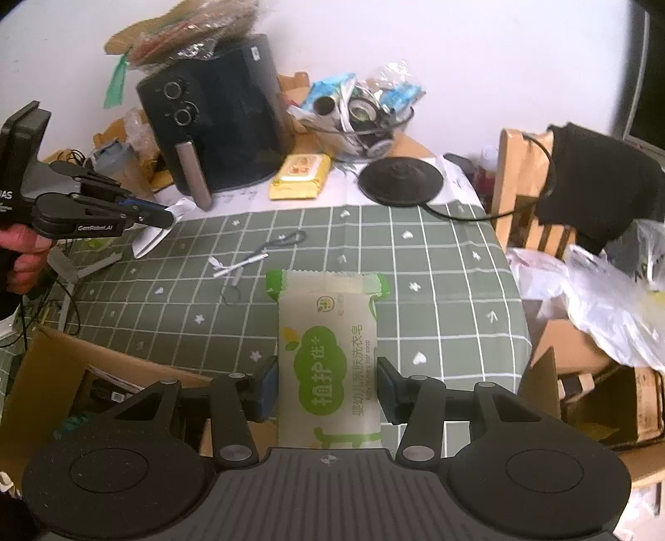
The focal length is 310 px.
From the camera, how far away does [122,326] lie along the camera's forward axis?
421 mm

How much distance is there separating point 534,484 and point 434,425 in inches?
1.25

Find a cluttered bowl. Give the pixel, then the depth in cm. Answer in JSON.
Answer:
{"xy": [362, 125], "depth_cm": 48.0}

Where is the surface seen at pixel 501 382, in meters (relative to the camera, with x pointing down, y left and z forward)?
(0.103, -0.193, 0.299)

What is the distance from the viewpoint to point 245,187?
0.58m

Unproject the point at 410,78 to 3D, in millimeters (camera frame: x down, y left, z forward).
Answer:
(-443, -173, 528)

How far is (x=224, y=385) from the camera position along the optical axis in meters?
0.09

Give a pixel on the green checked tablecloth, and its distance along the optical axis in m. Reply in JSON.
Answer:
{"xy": [437, 258], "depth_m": 0.413}

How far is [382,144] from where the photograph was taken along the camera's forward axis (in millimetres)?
524

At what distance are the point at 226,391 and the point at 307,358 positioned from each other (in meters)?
0.05

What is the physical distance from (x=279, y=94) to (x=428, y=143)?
466 millimetres

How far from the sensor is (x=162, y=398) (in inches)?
2.91

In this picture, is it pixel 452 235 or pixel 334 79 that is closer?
pixel 452 235

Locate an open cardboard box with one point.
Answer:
(54,375)

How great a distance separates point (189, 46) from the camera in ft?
1.08

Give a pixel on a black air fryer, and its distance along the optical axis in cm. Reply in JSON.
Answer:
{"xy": [216, 112], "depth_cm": 44.4}

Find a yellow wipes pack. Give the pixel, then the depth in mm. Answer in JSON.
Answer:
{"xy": [300, 175], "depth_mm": 517}

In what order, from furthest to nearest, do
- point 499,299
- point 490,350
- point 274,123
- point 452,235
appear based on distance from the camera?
point 274,123
point 452,235
point 499,299
point 490,350

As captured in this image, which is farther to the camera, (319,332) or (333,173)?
(333,173)

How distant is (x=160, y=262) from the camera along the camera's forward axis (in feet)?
1.63

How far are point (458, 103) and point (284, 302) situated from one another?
2.715 ft

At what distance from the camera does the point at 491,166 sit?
0.67 m

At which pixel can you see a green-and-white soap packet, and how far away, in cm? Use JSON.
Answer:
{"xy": [328, 350], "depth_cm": 13.1}
